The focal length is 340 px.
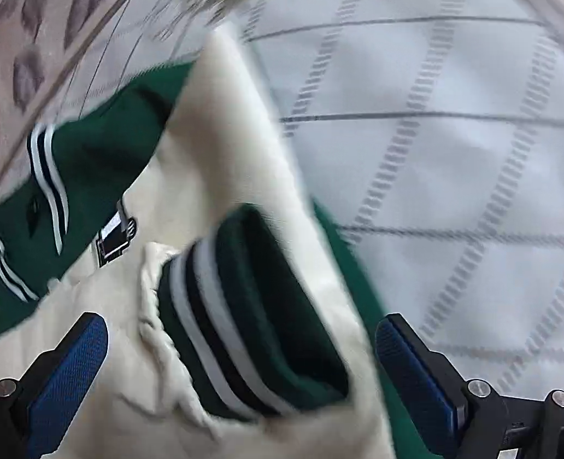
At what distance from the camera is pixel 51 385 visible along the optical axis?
0.210 ft

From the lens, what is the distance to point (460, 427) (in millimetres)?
61

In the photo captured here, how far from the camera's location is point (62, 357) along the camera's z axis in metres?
0.075

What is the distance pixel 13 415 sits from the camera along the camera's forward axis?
0.160ft

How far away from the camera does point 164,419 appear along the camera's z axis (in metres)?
0.137

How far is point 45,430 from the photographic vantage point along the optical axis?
2.14 inches

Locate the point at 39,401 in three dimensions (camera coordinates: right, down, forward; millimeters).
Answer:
(-55, 41, 56)

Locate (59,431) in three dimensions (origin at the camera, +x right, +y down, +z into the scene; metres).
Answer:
(-0.055, 0.053, 0.061)

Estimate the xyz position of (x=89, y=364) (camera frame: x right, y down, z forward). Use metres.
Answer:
(-0.062, 0.045, 0.092)

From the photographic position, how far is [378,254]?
0.572 feet

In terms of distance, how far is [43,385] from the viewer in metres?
0.061

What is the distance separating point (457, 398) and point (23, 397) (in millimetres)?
103

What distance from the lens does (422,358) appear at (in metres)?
0.086
